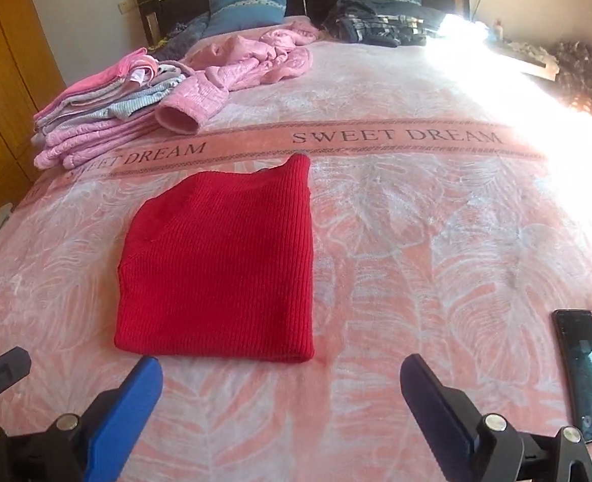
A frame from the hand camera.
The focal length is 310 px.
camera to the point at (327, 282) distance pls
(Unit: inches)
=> 12.7 inches
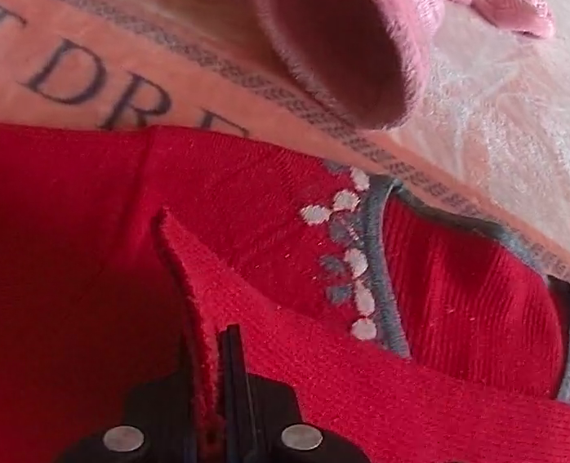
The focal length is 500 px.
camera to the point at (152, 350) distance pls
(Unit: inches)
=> 6.4 inches
